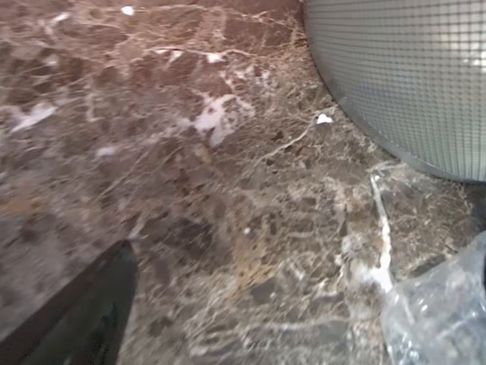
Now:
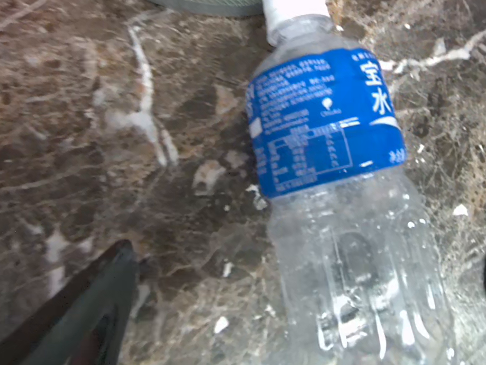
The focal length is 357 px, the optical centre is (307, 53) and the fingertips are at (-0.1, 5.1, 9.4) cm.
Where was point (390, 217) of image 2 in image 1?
out of view
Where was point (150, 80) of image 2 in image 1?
[388, 235]
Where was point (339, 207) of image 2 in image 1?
out of view
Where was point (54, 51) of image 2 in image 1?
[311, 188]
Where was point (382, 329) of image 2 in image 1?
out of view
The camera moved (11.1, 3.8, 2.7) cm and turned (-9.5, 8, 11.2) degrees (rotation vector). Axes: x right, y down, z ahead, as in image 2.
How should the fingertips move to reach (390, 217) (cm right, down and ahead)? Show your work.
Same point in image 1: out of view, so can't triangulate
Depth ≈ 13.0 cm
Right of the camera ≈ 3.0 cm
Down from the camera ≈ 5.6 cm
From the fingertips = (right, down, depth) − fingertips = (3.0, 5.6, 13.0) − (-0.1, 5.1, 9.4) = (3.1, 0.5, 3.6) cm
Would the fingertips close on that exact spot? no
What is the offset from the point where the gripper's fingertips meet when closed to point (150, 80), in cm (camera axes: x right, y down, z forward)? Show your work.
Same point in image 1: (388, 235)
Lens distortion: small
With the camera's turn undone = (388, 235) rotated by (9.5, -8, -11.2) degrees = (359, 150)
Parallax in x = 359 − 150 = 209 px
Pixels from centre = 359 − 307 = 52 px
Depth = (focal length × move right − pixels from centre × move ahead) / parallax = (357 × 11.1 − 52 × 2.7) / 209 = (3962.7 − 140.4) / 209 = 3822.3 / 209 = 18.3 cm
Right of the camera = (x − centre x) × depth / focal length = (150 − 307) × 18.3 / 357 = -8.0 cm
Down from the camera = (y − centre y) × depth / focal length = (80 − 53) × 18.3 / 357 = 1.4 cm
From the fingertips = (right, down, depth) − fingertips = (-8.0, 1.4, 18.3) − (-0.1, 5.1, 9.4) = (-7.9, -3.7, 8.9) cm
Would the fingertips close on that exact spot? no
